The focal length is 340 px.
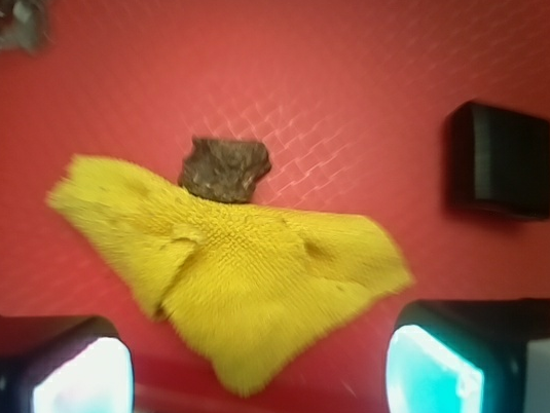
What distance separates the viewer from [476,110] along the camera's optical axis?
16.5 centimetres

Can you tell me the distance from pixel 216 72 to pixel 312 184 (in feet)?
0.248

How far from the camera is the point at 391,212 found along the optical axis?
172mm

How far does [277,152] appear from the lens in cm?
17.0

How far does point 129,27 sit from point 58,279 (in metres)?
0.137

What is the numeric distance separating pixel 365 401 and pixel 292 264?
0.073 meters

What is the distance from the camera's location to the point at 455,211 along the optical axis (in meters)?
0.175

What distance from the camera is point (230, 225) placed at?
0.152 metres

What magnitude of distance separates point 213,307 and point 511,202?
5.74 inches

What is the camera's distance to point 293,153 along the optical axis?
0.171 metres

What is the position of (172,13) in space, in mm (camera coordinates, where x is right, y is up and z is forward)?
(-54, 103, 175)

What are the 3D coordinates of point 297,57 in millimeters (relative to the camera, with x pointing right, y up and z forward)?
(12, 77, 177)

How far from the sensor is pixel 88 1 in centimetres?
17.2

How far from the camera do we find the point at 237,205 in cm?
15.7

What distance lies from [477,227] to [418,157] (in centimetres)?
4.6

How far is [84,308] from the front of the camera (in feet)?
0.506

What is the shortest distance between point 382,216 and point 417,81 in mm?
74

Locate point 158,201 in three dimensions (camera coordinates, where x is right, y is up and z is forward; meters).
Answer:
(-0.052, 0.002, 0.150)
